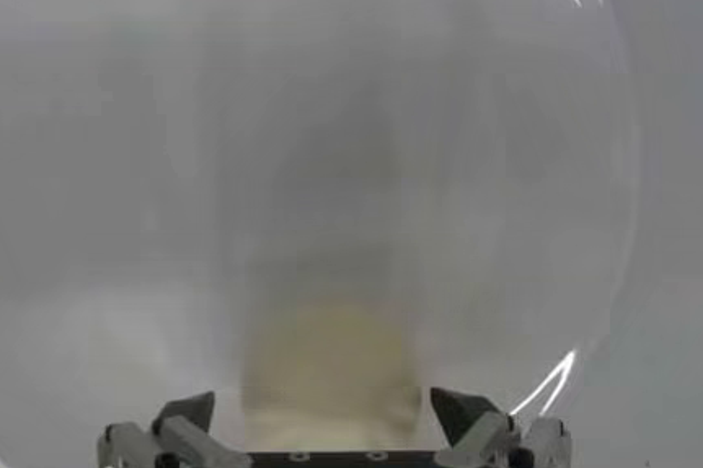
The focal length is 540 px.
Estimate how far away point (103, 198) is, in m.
0.224
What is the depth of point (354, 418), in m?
0.250
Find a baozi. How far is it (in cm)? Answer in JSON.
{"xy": [330, 362], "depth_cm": 24.6}
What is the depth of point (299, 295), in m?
0.241
